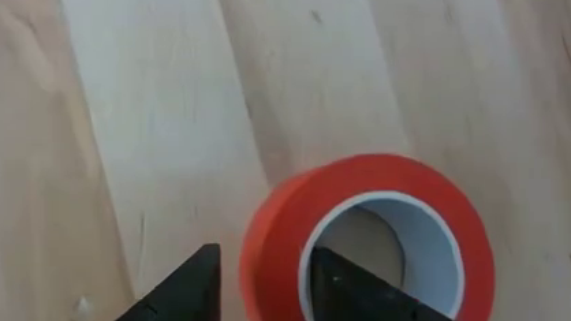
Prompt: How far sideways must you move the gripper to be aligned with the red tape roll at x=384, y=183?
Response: Something like 3.1 cm right.

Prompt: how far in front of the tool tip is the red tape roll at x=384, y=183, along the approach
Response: Close to 1.3 cm.

